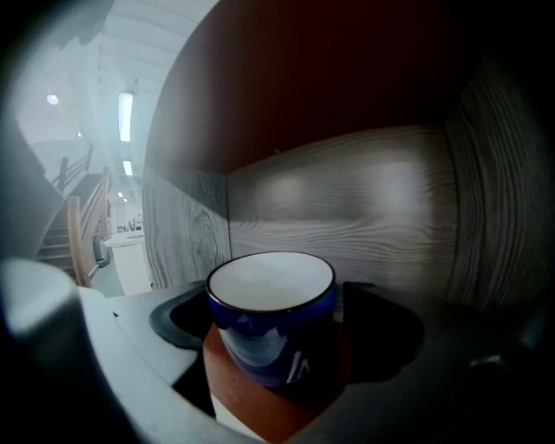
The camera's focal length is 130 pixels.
Of the surface at (324,118) and the surface at (286,239), the one sitting further away is the surface at (286,239).
Depth comparison of the surface at (336,207) and the surface at (186,114): the farther is the surface at (336,207).
Along the camera's viewing axis, the surface at (244,195) is 211 mm out.
In this image, the depth of the surface at (352,245) is roughly 129 mm.
